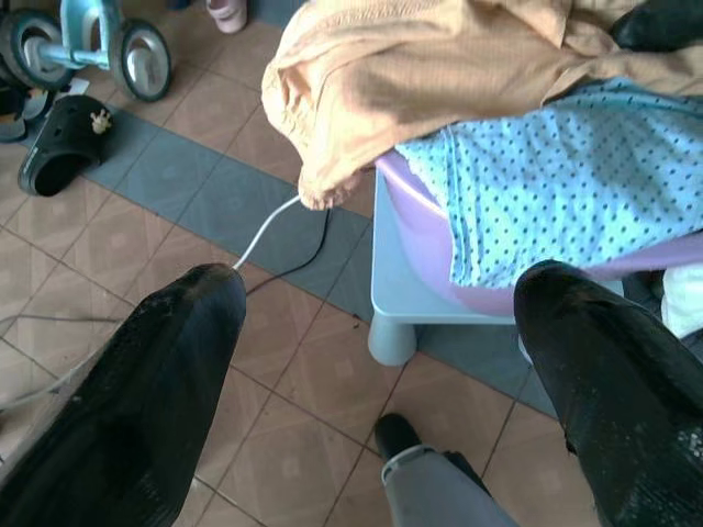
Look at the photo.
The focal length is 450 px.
does the spot at pixel <302, 181> sit further than 80 cm away from the lens

no

does the pale blue stool near <401, 302> sit further than 80 cm away from the lens

no

does the spot at pixel <173, 264> sit further than 36 cm away from the lens

yes

does the spot at pixel <101, 290> sit further than 40 cm away from the lens

yes

does the spot at pixel <472, 426> sit further than 45 cm away from the lens

yes

does the spot at pixel <266, 401> sit further than 40 cm away from the lens

yes

distance from camera to the spot at pixel <279, 436>? Tell me briefly.

I'd estimate 77.4 cm.

